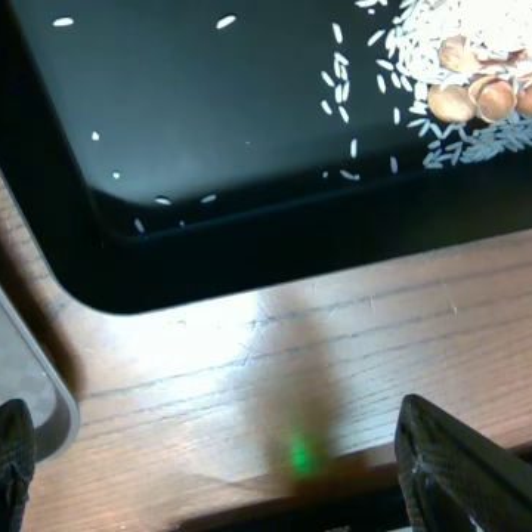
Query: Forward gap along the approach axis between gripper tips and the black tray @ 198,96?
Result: Roughly 4.4 inches.
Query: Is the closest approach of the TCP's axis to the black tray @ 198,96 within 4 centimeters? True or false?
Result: False.
